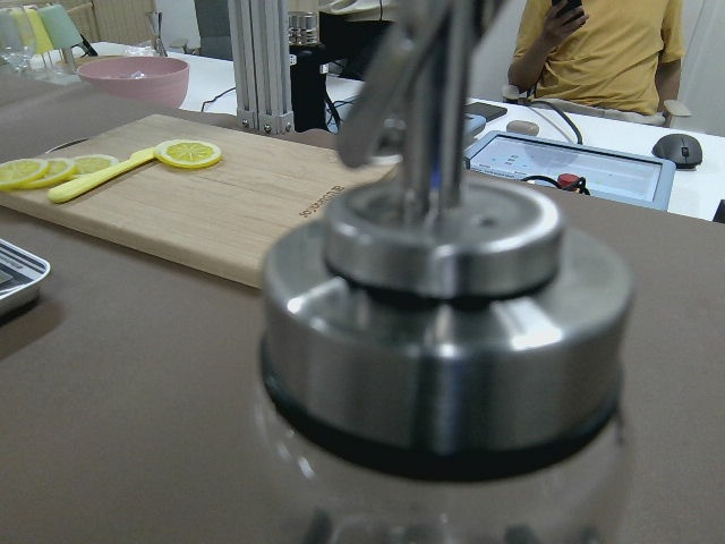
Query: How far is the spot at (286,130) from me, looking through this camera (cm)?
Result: About 64.4 cm
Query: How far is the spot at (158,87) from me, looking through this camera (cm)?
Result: About 92.5 cm
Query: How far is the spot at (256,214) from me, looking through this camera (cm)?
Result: About 43.6 cm
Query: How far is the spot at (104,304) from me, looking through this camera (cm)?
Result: About 35.5 cm
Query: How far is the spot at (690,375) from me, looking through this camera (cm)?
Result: About 31.5 cm
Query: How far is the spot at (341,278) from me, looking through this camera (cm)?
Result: About 23.4 cm
